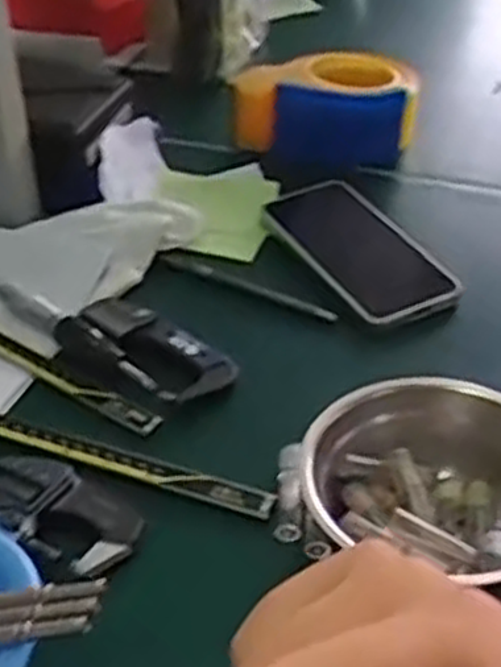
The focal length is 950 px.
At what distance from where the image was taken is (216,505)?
0.49m

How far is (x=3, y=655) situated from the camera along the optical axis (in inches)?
13.83

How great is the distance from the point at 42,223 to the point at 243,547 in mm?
297

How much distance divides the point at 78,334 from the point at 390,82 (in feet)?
1.08

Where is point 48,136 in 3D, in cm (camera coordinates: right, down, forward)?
(-13.9, -13.5, 65.4)

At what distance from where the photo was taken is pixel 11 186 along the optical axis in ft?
2.14

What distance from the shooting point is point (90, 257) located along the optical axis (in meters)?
0.62

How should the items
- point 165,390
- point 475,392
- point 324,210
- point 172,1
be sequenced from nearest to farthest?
point 475,392
point 165,390
point 324,210
point 172,1

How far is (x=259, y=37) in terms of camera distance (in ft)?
2.95

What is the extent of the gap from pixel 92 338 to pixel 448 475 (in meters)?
0.23

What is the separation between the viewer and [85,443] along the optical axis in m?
0.52

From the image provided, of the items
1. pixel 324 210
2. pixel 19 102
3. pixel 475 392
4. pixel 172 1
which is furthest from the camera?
pixel 172 1

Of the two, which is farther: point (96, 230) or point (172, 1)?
point (172, 1)

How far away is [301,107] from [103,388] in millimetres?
296

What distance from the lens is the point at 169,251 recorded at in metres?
0.66

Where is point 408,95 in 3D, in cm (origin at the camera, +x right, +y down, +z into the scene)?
(11.4, -17.3, 71.2)

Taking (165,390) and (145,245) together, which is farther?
(145,245)

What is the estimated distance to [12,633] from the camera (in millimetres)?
350

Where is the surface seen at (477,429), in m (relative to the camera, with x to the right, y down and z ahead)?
(0.116, 0.049, 0.490)

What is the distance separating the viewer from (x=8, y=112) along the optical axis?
61.8 centimetres

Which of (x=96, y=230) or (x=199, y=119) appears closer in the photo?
(x=96, y=230)

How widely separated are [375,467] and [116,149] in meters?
0.33

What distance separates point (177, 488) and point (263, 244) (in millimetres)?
219
